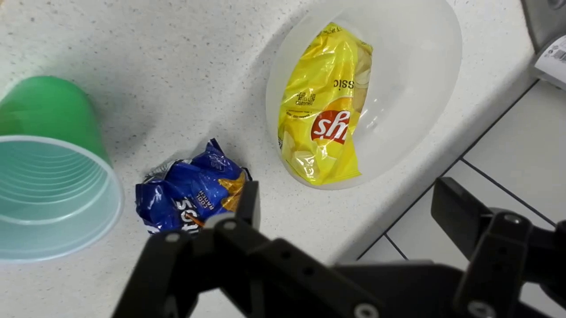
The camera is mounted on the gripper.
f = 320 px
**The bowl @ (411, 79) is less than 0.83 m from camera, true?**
Yes

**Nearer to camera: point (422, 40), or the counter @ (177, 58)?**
The counter @ (177, 58)

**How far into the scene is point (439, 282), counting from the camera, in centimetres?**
About 9.0 cm

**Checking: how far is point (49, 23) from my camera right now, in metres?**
About 0.233 m

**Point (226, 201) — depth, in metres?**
About 0.318 m

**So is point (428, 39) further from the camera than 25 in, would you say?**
No

